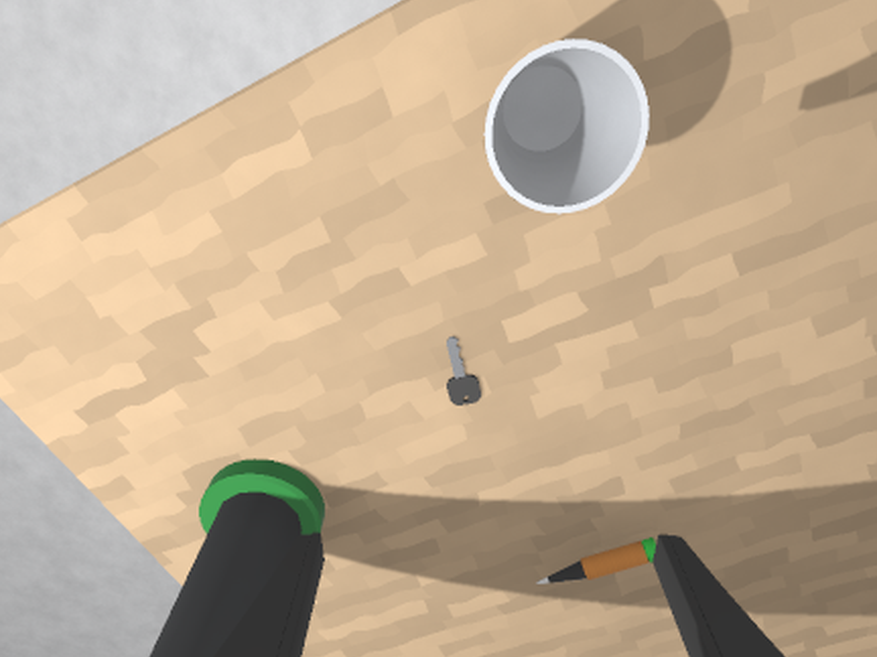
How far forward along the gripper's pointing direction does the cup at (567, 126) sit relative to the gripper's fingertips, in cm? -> 25.6
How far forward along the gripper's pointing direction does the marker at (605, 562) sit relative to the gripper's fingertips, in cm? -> 25.1
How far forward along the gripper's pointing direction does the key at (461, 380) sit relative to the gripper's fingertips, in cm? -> 26.0
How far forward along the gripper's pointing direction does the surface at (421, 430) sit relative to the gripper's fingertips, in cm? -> 26.4
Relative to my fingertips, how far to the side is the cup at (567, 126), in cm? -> 5.4 to the right
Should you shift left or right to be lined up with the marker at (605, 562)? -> right
